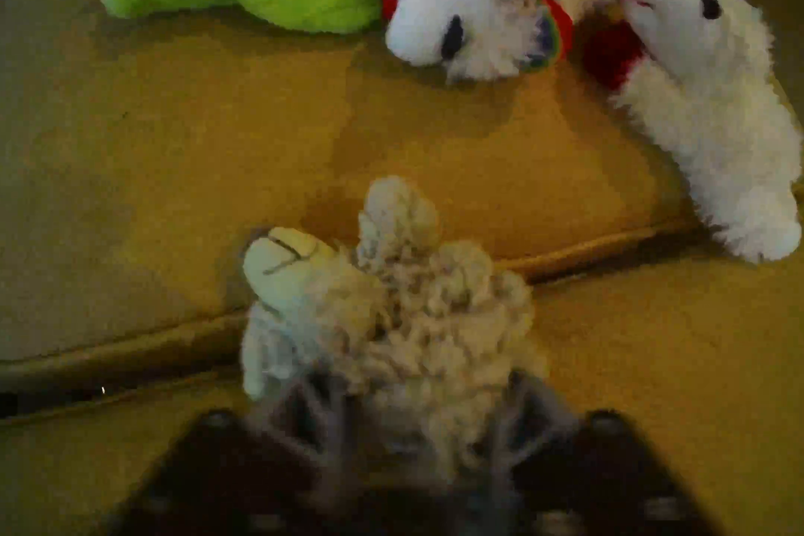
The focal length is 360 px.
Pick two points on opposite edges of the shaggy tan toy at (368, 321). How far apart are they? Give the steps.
True size ~ 8.1 cm
Edge pixels: (259, 236), (489, 415)
Size in pixels = sqrt((489 - 259)**2 + (415 - 236)**2) = 291 px
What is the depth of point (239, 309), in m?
0.132
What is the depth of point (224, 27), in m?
0.134
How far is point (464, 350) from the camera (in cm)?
8.9
